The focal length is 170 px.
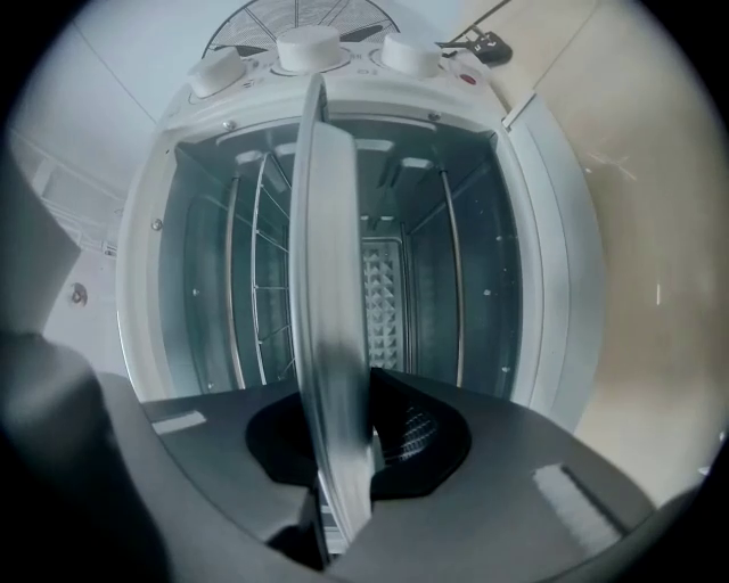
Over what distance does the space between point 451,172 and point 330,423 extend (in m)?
0.19

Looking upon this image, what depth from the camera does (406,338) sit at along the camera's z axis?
1.011ft

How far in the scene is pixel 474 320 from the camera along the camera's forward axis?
13.1cm

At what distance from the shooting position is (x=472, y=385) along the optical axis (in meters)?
0.13

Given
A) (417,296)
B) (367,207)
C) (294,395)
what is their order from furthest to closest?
1. (417,296)
2. (367,207)
3. (294,395)

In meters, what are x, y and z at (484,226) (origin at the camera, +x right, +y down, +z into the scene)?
(0.093, -0.047, 0.115)

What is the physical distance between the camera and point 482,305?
0.13 m

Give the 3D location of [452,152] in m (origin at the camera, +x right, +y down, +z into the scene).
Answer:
(0.064, -0.099, 0.100)

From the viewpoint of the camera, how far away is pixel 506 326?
98 millimetres

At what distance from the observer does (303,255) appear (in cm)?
6.5

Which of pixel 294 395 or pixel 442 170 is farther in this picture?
pixel 442 170

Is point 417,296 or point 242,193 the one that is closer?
point 242,193

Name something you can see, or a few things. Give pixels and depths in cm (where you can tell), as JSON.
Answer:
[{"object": "baking tray", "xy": [325, 285], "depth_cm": 6.8}, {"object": "thin wire rack", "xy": [255, 285]}]

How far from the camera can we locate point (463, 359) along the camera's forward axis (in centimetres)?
13.0

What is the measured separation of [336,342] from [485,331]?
121 millimetres

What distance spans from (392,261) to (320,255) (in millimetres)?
250

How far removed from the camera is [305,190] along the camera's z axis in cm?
6.6

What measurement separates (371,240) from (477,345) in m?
0.24
